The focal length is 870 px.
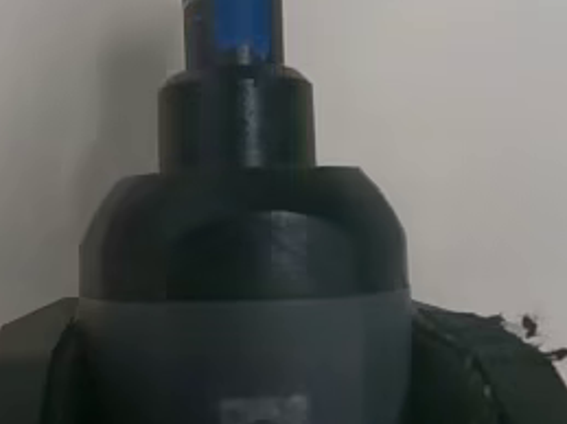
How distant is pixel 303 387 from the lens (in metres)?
0.076

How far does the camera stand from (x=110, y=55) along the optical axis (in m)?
0.122

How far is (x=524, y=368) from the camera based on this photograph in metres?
0.076

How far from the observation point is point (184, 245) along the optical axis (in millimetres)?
77

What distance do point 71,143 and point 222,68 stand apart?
4.3 centimetres

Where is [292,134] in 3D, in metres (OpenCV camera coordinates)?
(0.001, -0.008, 0.086)

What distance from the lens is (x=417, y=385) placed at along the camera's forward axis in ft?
0.278

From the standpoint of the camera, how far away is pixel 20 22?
0.405ft

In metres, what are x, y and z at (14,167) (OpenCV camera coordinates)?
(-0.039, -0.006, 0.121)

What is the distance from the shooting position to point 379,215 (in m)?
0.084

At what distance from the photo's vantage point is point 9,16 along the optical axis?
123 mm

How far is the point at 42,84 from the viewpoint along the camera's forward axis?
0.122 meters

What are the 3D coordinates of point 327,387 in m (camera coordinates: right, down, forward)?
(0.004, 0.016, 0.077)
